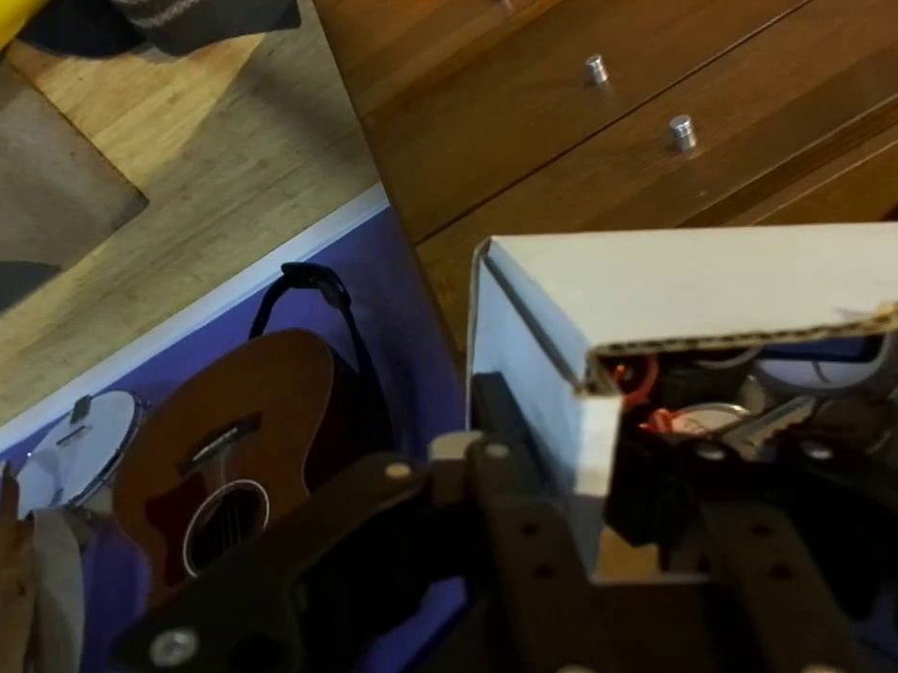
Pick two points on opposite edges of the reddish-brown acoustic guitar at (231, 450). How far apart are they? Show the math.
Actual size ≈ 34.3 cm
Edge pixels: (122, 527), (349, 367)
Size in the image = √((349 − 122)² + (527 − 367)²) = 278 px
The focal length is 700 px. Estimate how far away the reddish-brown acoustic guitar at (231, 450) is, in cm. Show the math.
Depth = focal length × actual size ÷ size in the image = 700 × 34.3 ÷ 278 = 86.4 cm
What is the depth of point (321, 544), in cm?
10.1
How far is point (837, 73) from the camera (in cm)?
39.6
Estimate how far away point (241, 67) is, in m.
1.28
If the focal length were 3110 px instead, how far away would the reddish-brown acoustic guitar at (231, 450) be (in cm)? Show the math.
Depth = focal length × actual size ÷ size in the image = 3110 × 34.3 ÷ 278 = 383.7 cm
